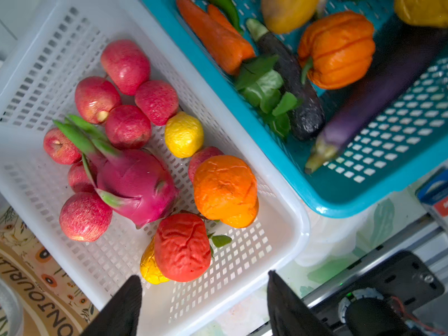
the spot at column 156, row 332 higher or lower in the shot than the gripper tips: lower
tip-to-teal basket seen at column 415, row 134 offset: 20.2 cm to the right, then 4.1 cm up, then 11.0 cm forward
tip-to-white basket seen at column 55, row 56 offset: 17.0 cm to the left, then 10.5 cm up, then 20.1 cm forward
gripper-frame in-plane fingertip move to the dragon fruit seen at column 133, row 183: 7.6 cm to the left, then 2.0 cm down
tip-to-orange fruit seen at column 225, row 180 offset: 2.5 cm to the right, then 0.6 cm up, then 9.1 cm forward
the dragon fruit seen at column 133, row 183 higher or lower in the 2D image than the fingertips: higher
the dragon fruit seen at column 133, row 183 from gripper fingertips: 15.4 cm
